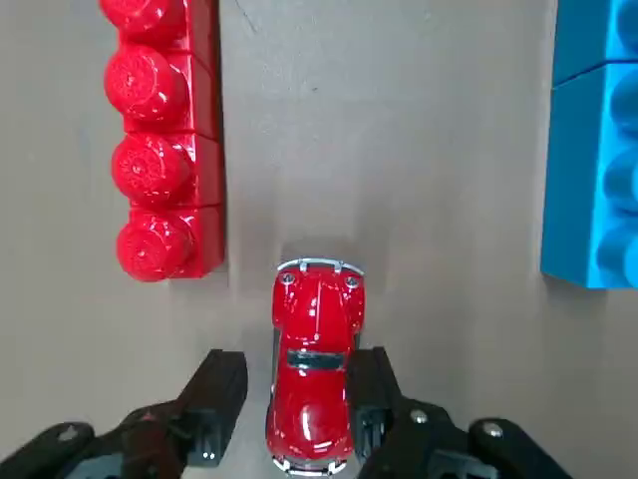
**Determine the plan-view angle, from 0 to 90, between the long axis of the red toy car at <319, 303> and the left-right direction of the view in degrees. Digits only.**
86

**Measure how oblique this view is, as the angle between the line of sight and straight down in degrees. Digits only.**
7

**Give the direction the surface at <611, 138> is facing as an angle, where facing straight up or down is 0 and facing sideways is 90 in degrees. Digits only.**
39

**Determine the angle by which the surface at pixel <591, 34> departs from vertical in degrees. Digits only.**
2

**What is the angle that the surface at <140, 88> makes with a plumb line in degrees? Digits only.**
83

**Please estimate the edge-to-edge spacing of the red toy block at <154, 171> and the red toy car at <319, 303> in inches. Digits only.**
1.7

